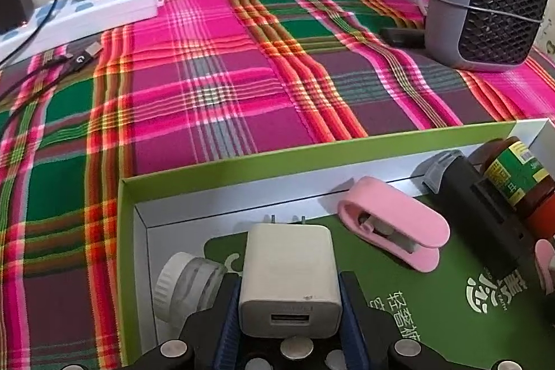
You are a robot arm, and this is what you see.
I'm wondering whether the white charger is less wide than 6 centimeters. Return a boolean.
True
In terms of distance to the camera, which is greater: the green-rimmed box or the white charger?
Between the green-rimmed box and the white charger, the greater distance from the camera belongs to the green-rimmed box.
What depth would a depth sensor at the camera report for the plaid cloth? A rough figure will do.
The depth of the plaid cloth is 23 centimeters.
